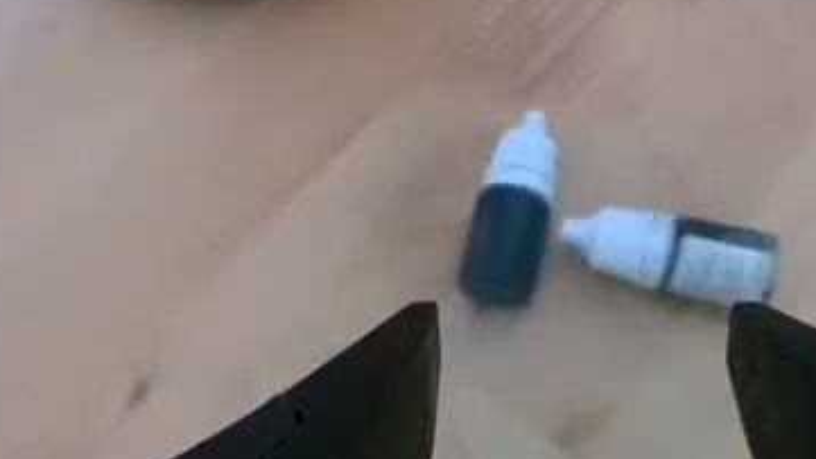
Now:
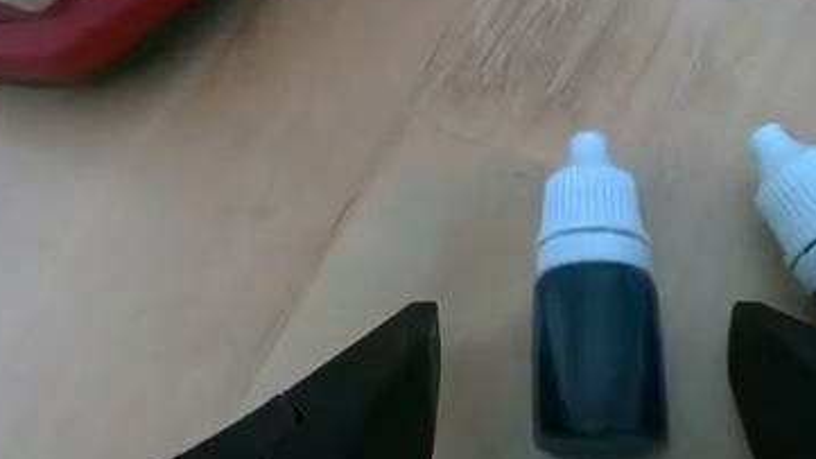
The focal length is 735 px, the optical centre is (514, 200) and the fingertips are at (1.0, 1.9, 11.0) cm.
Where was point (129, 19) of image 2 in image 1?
out of view
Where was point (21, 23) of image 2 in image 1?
out of view
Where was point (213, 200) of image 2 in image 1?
[263, 96]
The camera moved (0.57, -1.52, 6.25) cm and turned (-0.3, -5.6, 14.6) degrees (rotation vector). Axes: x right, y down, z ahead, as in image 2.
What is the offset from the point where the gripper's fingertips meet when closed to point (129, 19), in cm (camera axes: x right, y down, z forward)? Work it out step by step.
Match in image 1: out of view, so can't triangulate
Depth ≈ 13.4 cm
Right of the camera = (x - centre x) × depth / focal length = (129 - 514) × 13.4 / 735 = -7.0 cm
Down from the camera = (y - centre y) × depth / focal length = (19 - 200) × 13.4 / 735 = -3.3 cm
Offset = (right, down, depth) - fingertips = (-7.0, -3.3, 13.4) - (1.0, 1.9, 11.0) = (-8.0, -5.2, 2.4) cm
Between the fingers? no
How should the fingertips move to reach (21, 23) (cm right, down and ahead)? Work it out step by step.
Match in image 1: out of view, so can't triangulate
Depth ≈ 13.1 cm
Right of the camera = (x - centre x) × depth / focal length = (21 - 514) × 13.1 / 735 = -8.8 cm
Down from the camera = (y - centre y) × depth / focal length = (23 - 200) × 13.1 / 735 = -3.2 cm
Offset = (right, down, depth) - fingertips = (-8.8, -3.2, 13.1) - (1.0, 1.9, 11.0) = (-9.8, -5.1, 2.1) cm
Between the fingers? no
